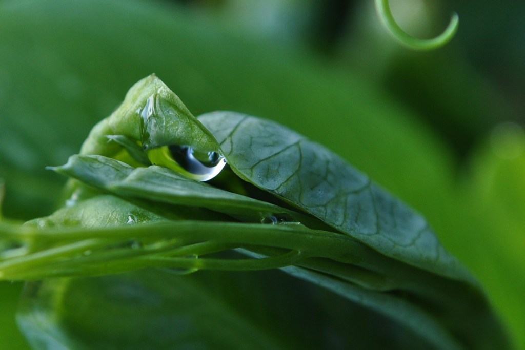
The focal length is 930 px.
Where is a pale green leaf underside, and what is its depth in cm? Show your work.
Pixel: (168, 188)
Edges: (55, 167), (320, 224)
Size in the image = √((320 - 55)² + (224 - 167)²) = 271 px
True size ≈ 1.8 cm
Distance = focal length · true size / size in the image = 930 · 1.8 / 271 = 6.2 cm
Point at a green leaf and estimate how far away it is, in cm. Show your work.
Pixel: (329, 189)
Edges: (201, 116), (472, 280)
Size in the image = √((472 - 201)² + (280 - 116)²) = 317 px
True size ≈ 2.4 cm
Distance = focal length · true size / size in the image = 930 · 2.4 / 317 = 7.0 cm
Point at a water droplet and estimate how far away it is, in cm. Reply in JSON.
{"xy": [188, 161], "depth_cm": 6.9}
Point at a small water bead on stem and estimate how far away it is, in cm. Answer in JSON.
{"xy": [279, 219], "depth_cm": 6.8}
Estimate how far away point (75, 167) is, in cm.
6.3
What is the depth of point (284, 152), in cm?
7.0
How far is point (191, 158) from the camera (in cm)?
6.9
